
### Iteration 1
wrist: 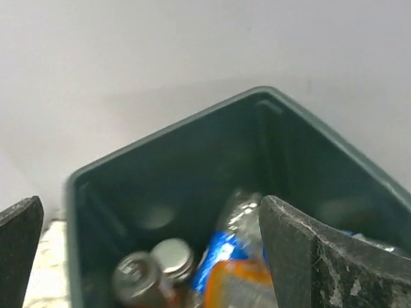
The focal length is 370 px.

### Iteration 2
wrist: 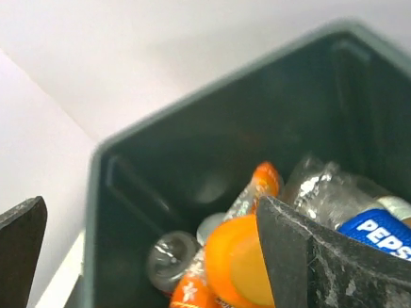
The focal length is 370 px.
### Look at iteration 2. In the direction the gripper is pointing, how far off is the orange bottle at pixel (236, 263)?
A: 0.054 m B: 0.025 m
B

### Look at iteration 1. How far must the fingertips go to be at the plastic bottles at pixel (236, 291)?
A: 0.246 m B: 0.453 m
A

